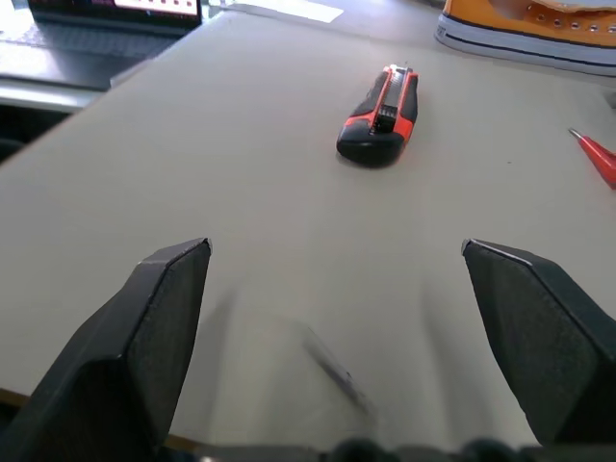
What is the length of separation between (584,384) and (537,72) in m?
0.42

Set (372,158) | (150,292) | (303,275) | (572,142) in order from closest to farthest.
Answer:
(150,292) → (303,275) → (372,158) → (572,142)

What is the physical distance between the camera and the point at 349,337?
0.426 ft

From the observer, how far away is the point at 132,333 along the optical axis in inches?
2.38

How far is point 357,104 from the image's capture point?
28.0cm

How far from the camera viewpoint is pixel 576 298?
6.7 centimetres

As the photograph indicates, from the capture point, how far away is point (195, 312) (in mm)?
92

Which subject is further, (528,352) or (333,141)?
(333,141)

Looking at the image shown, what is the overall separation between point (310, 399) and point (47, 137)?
0.635ft

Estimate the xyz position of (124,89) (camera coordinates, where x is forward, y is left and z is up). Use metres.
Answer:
(0.250, 0.122, 0.095)

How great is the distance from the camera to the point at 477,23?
1.339 ft

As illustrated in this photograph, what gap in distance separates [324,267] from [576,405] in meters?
0.10

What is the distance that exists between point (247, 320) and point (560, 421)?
3.65 inches

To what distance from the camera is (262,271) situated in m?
0.15

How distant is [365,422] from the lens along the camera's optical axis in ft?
0.36

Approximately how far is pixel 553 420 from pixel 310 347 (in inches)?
2.87

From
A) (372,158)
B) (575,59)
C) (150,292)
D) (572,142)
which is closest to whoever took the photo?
(150,292)

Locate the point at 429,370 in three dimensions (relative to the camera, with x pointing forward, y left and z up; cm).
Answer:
(12.2, -3.9, -4.4)

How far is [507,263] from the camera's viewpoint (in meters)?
0.08

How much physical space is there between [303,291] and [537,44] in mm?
420

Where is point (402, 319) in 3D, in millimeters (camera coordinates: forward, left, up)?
(135, -33, -30)

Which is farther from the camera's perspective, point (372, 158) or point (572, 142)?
point (572, 142)

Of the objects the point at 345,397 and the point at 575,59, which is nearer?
the point at 345,397
